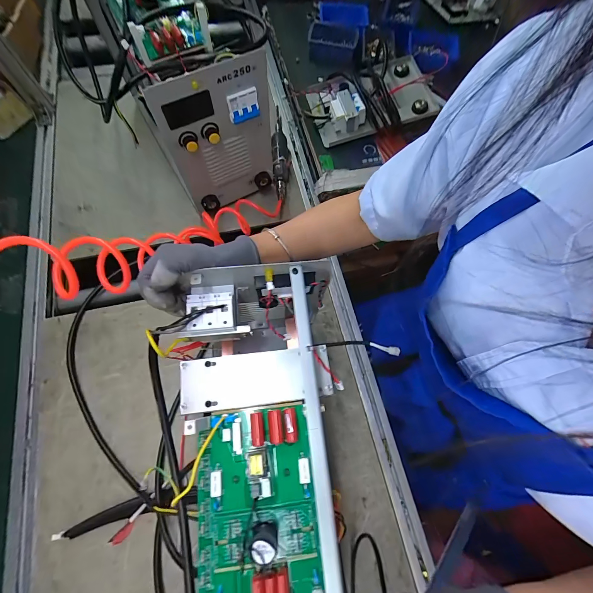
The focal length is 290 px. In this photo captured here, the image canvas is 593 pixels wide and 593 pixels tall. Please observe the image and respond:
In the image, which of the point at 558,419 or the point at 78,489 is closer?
the point at 558,419

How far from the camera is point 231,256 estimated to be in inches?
13.66

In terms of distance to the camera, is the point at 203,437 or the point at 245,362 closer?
the point at 203,437

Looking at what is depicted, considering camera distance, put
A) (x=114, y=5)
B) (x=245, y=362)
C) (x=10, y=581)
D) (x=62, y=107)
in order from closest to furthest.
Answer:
(x=245, y=362) < (x=10, y=581) < (x=114, y=5) < (x=62, y=107)

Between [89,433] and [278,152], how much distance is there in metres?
0.726

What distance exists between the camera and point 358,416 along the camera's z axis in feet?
1.877

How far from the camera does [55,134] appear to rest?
819mm

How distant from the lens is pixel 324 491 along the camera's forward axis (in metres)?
0.305

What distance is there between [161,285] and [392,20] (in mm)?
1144

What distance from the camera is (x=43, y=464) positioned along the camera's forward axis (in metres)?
0.523

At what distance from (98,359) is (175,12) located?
70.8 centimetres

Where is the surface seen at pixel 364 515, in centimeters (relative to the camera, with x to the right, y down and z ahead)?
(11.9, 38.5, 51.3)

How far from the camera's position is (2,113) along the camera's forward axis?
75.4 centimetres

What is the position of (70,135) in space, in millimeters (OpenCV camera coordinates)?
(-640, -456, 824)

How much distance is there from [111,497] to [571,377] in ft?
2.165

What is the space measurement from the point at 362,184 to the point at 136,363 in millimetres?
659

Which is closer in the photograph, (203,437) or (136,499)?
(203,437)

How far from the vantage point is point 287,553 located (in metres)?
0.280

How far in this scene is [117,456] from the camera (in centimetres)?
53.0

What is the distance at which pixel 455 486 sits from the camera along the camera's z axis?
1.554 ft

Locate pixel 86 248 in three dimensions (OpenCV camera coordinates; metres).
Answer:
(-0.481, -0.109, 0.666)

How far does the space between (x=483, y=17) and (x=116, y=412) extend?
149.5cm

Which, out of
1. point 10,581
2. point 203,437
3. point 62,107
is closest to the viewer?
point 203,437
